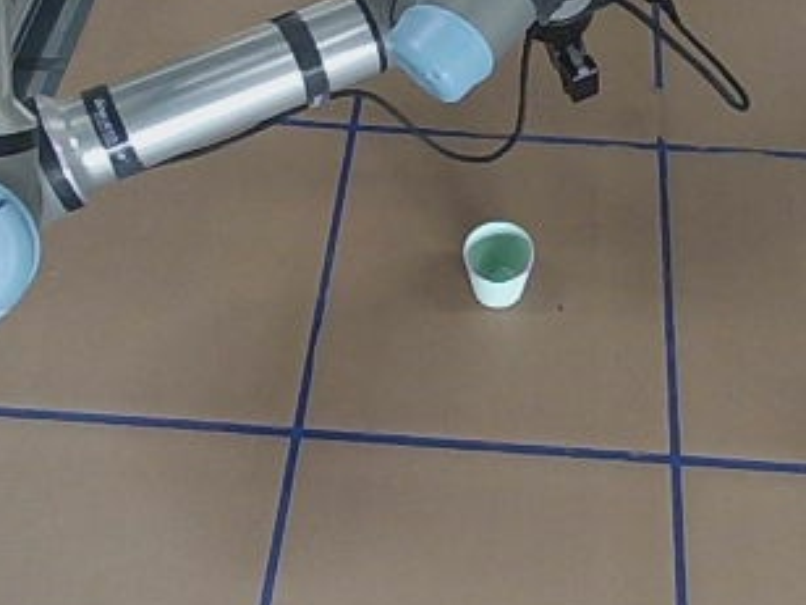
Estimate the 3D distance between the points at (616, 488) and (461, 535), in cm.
16.4
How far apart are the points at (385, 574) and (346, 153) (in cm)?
51.1
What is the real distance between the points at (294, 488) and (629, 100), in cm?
63.8
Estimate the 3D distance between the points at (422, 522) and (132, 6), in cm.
83.0
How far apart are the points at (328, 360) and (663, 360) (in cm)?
37.0
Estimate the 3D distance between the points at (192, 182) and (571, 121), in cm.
48.7
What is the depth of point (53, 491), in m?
0.99
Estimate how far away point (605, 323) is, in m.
1.09
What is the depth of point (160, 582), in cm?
93.7
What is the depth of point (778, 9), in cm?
137.9
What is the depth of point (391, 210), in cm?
118.3
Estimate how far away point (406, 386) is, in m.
1.05
